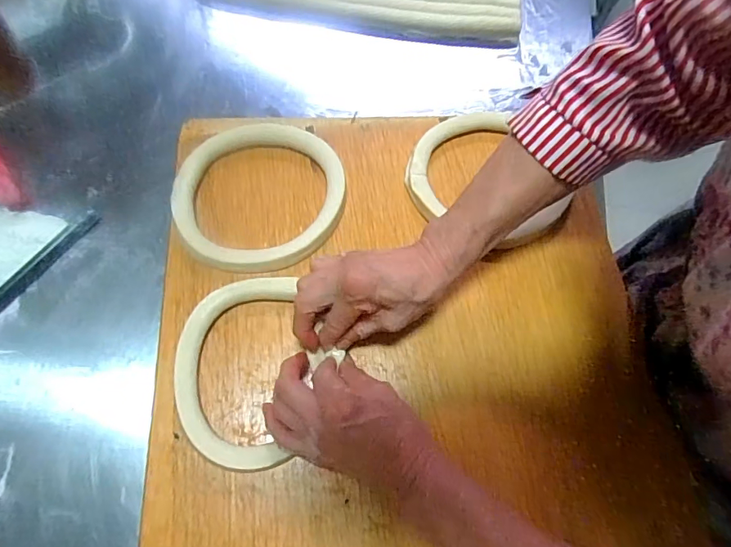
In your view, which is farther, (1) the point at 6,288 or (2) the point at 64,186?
(2) the point at 64,186

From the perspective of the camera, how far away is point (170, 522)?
0.354m

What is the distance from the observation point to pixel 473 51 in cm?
58.8

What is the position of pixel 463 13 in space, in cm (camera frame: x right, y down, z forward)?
(12.0, -32.0, 57.6)

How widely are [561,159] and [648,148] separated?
0.204ft

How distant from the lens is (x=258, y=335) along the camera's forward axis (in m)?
0.420

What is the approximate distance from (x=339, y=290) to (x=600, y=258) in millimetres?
277

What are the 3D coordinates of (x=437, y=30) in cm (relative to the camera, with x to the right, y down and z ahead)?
(8.8, -29.7, 57.1)

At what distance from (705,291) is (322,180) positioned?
345 mm

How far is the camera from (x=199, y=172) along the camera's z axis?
0.461 meters

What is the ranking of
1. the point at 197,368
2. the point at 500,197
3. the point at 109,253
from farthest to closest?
1. the point at 109,253
2. the point at 197,368
3. the point at 500,197

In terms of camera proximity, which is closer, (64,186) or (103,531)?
(103,531)

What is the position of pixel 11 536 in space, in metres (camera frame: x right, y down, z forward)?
(-0.279, 0.208, 0.355)

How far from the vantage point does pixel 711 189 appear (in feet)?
0.858

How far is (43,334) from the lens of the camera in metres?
0.416

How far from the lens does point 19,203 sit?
0.451 meters

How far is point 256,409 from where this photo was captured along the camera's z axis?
1.286 ft

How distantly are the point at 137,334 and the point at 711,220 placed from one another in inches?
17.75

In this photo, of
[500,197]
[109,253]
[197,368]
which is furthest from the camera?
[109,253]

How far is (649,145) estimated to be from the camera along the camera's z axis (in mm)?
332

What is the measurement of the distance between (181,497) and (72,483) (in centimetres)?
9.8

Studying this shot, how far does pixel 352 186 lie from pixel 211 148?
14.7cm
